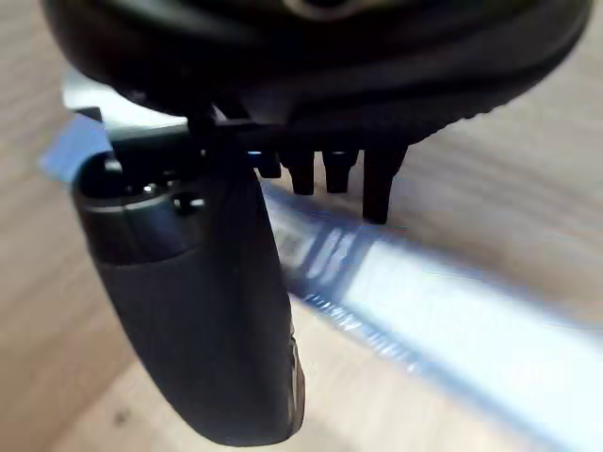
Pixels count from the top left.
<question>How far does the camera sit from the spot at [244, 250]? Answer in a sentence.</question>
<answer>The spot at [244, 250] is at a depth of 66 mm.</answer>
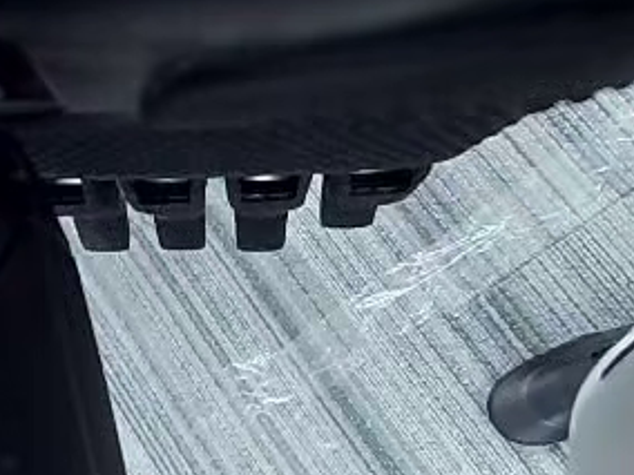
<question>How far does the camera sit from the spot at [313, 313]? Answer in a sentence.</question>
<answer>The spot at [313, 313] is at a depth of 635 mm.</answer>
